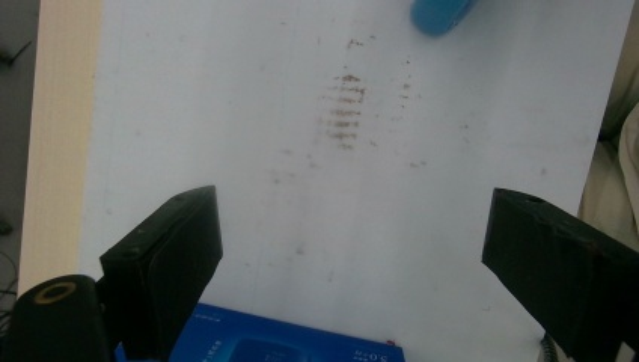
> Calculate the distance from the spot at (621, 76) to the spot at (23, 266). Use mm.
758 millimetres
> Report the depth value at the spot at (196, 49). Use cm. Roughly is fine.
33 centimetres
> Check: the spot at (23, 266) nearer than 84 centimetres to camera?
yes
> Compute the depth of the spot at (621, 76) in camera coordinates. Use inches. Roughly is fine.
16 inches
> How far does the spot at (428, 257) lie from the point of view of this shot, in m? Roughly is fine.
0.33 metres
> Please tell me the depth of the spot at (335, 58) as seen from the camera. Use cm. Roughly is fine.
31 centimetres
